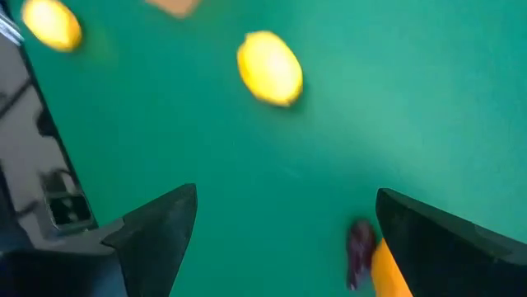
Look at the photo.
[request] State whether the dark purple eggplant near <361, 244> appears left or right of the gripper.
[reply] right
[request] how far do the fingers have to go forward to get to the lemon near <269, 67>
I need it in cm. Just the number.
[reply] 13.1
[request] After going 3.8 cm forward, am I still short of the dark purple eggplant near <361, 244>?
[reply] Yes.
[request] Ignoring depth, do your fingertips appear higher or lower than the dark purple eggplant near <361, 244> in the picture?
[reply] Higher.
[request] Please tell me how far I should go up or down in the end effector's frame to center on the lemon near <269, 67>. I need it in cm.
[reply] up by 4.2
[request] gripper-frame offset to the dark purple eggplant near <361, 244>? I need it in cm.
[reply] right by 6.4, down by 8.5 and forward by 7.2
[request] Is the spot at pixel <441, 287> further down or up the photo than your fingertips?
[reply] Down.
